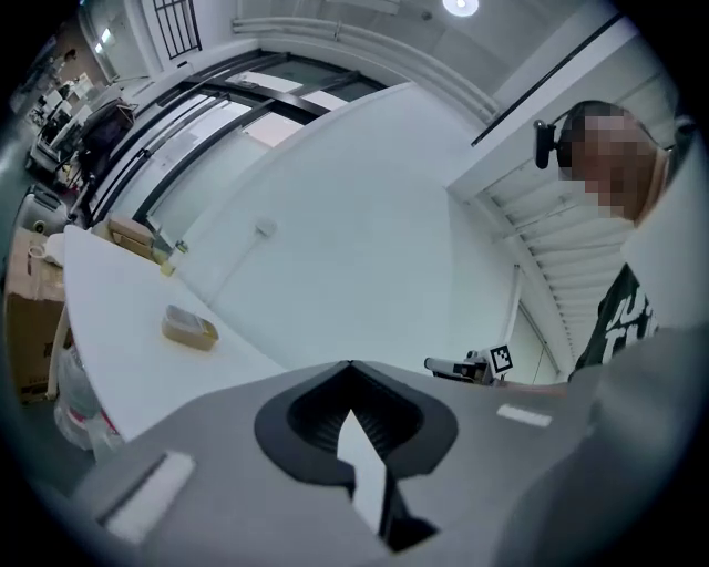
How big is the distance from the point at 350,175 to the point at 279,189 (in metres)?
0.451

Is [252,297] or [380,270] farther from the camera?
[380,270]

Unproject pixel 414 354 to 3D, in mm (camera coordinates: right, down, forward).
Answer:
(367, 435, 914)

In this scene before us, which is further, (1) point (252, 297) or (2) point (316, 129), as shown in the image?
(2) point (316, 129)

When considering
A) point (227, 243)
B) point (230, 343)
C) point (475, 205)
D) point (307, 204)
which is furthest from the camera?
point (475, 205)

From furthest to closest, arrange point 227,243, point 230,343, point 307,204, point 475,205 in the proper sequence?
1. point 475,205
2. point 307,204
3. point 227,243
4. point 230,343

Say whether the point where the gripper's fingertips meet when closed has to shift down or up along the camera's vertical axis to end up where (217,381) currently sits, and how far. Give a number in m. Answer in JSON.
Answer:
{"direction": "down", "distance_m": 0.188}

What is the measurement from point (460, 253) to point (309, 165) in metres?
1.189

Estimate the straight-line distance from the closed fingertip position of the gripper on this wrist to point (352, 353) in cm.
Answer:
78.9

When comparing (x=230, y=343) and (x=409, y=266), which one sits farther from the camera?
(x=409, y=266)

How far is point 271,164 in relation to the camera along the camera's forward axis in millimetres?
854

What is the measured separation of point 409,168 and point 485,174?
55.4cm

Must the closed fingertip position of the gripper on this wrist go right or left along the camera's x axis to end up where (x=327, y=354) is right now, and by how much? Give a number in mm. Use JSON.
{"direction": "left", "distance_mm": 138}

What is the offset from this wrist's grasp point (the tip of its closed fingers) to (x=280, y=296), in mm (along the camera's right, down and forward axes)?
(-364, 17, 675)

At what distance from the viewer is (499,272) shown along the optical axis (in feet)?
3.938

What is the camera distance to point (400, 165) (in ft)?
3.518

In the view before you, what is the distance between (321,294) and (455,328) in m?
0.908

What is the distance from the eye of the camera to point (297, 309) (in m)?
0.795

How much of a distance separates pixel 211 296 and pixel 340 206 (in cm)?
85.3

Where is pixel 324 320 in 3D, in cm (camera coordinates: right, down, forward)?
(-14.6, 19.4, 81.9)

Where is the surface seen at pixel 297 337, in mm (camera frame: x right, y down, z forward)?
(-273, 272, 776)

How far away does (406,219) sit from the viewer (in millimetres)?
1004

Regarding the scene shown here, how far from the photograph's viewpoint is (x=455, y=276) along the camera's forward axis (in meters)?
1.047

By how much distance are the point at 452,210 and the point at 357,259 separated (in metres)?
0.883

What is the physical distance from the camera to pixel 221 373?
33.8cm

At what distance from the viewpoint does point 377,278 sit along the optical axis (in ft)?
2.988

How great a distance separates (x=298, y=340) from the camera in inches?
30.51
